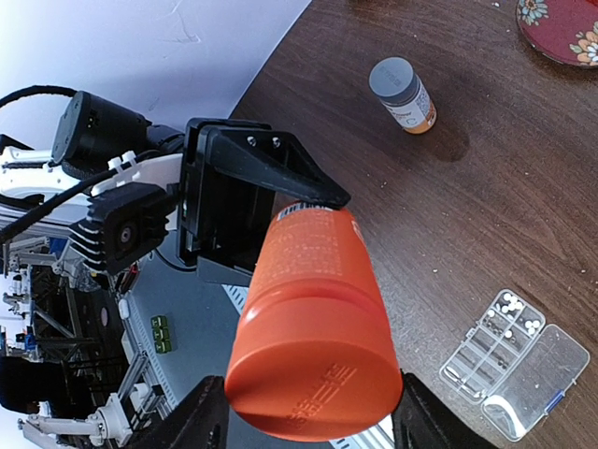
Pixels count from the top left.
- After exchanging the positions of the grey cap at pixel (393, 79) and the orange bottle at pixel (314, 374), would the camera see the orange bottle at pixel (314, 374) as the more distant of the two?
- Yes
- Which gripper side, right or left, should face away from the grey cap at pixel (393, 79) for a sideways push, as the camera sees it?
- Left
- Coming at the grey cap at pixel (393, 79) from the side opposite the gripper: is that from the right or left in the image?
- Right
- A scan reads the image's pixels row by row starting from the top. Which does it reach first, the grey cap at pixel (393, 79) or the orange bottle at pixel (314, 374)?
- The grey cap
